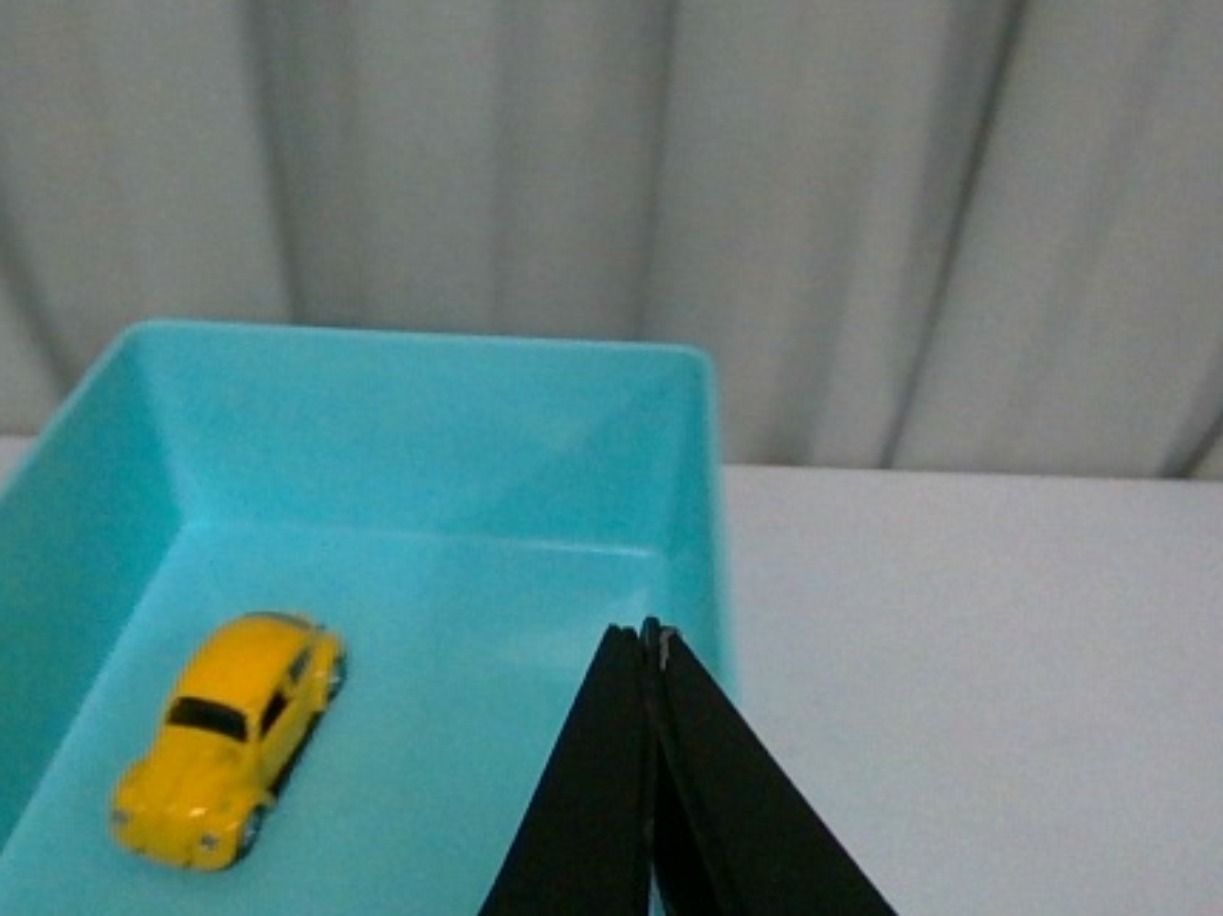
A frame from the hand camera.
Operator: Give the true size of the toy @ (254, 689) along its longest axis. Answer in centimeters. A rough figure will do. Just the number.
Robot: 9
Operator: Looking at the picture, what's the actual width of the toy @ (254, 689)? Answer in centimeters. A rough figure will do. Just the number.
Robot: 5
